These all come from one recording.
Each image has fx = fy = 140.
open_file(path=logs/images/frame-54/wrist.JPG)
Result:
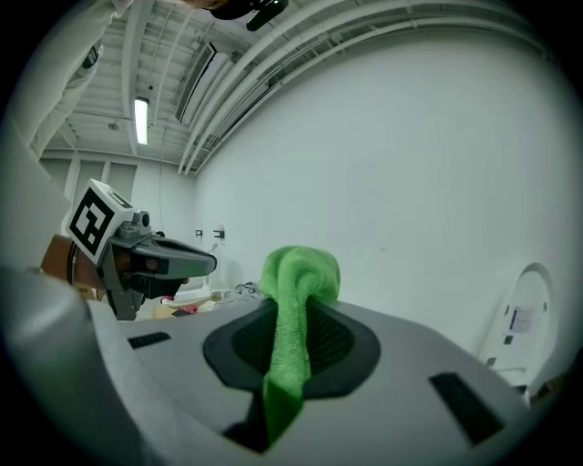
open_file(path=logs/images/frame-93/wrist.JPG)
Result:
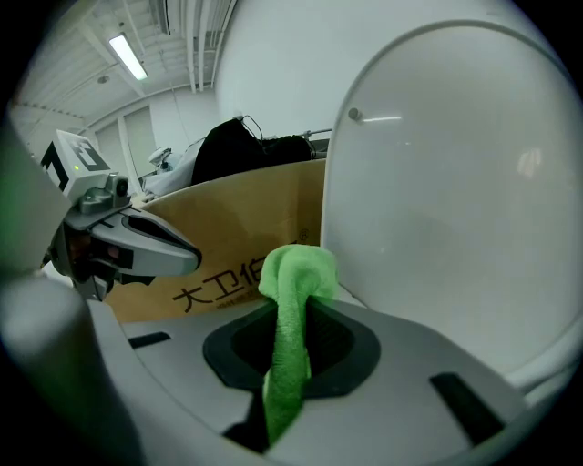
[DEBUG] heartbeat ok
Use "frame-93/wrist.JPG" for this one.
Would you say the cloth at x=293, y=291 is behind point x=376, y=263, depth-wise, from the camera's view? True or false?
False.
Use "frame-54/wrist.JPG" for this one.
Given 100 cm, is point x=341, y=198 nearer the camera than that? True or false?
True.
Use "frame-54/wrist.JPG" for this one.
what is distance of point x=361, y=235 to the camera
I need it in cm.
61.2 cm.
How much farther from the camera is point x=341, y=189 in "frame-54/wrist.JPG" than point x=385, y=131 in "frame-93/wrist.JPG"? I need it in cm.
57.6 cm.
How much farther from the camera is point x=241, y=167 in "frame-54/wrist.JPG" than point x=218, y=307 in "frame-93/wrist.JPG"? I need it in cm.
109.2 cm.
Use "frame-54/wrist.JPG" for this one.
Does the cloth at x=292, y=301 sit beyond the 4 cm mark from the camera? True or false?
True.
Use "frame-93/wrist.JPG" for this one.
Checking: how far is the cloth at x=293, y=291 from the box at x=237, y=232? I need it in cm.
23.0 cm.
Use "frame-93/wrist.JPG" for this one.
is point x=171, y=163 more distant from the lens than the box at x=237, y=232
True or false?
True.
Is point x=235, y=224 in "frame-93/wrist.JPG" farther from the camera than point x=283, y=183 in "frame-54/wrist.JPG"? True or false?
False.
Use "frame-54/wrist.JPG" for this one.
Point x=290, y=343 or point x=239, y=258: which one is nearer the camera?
Point x=290, y=343.
